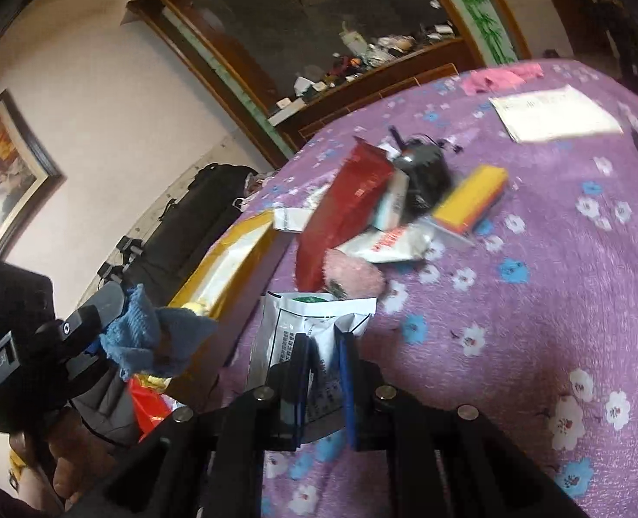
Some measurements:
checking depth order, the black sofa at <187, 222> or the flowered cloth at <542, 326> nearer the camera?
The flowered cloth, I think.
What distance separates the pink fluffy ball at <354, 276> from the camera? [cm]
It's roughly 19.7 centimetres from the lens.
Distance of the pink cloth at <497, 79> from the lens? [cm]
About 35.3 centimetres.
Estimate the camera's range to the black motor at <425, 170>. [cm]
Depth: 21.9 centimetres.
What's the z-distance of the white plastic packet at <302, 326> from the camera? [cm]
The camera is 13.2 centimetres from the white plastic packet at <302, 326>.
What is the direct line distance between the flowered cloth at <542, 326> and the pink cloth at <497, 79>? [cm]
Around 52.3 centimetres.
Check which of the spot at pixel <331, 438> and the spot at pixel <173, 134> is farther from the camera.
That's the spot at pixel <173, 134>.
How far is the spot at pixel <241, 51> from where the picture was taken? [cm]
It's roughly 129.4 centimetres from the lens.
